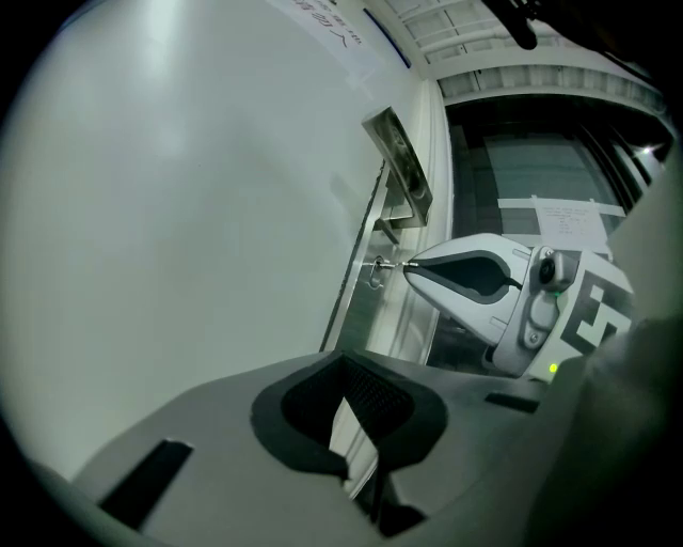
Range to the key at (x=387, y=263), in inches?
7.8
Quick sanity check: point (x=353, y=311) more than 10 inches out from the camera?
nope
How far does the camera sit from point (x=423, y=232), in inches?
9.4
What is the distance between point (x=363, y=159) and the key at (x=387, y=263), measured point to point, in inches?
5.2
Compute the norm of the vector from point (x=353, y=311) to point (x=403, y=176). I need it in inches.
5.5
How long would a straight line from point (x=315, y=282) to point (x=423, y=232) be, in inches?
7.8
Could you estimate how far point (x=403, y=176) is from the camera, in inches?
5.0
